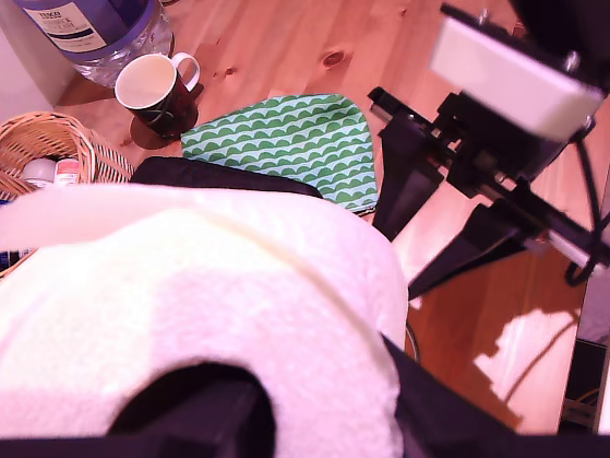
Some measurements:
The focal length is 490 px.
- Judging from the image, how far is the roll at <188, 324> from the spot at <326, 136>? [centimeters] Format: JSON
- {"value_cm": 50.2}
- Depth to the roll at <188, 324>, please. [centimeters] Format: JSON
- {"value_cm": 10.2}
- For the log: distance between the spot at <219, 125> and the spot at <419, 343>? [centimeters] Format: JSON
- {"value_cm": 33.5}
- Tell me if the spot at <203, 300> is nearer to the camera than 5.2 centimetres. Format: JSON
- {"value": false}
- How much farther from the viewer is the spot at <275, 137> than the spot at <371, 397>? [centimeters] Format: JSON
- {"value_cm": 49.8}
